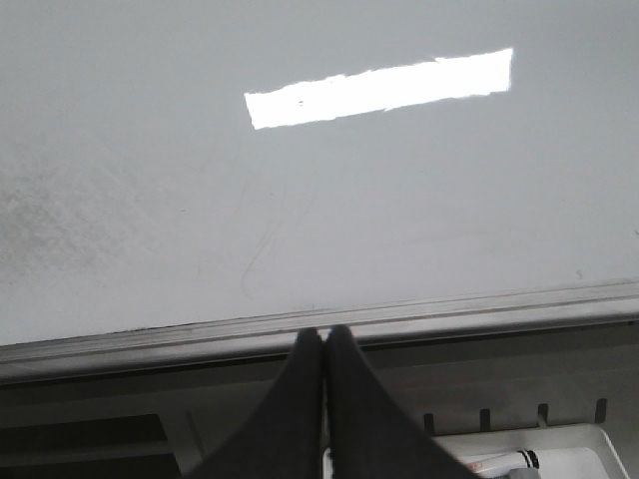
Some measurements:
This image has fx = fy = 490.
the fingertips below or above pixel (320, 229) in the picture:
below
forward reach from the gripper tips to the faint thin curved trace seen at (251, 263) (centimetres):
16.3
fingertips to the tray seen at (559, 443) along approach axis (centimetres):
17.5
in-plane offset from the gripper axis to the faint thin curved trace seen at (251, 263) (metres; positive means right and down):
[-0.041, 0.049]
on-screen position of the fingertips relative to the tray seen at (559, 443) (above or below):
above
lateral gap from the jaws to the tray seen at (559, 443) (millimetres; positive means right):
171
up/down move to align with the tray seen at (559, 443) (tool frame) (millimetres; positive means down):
197
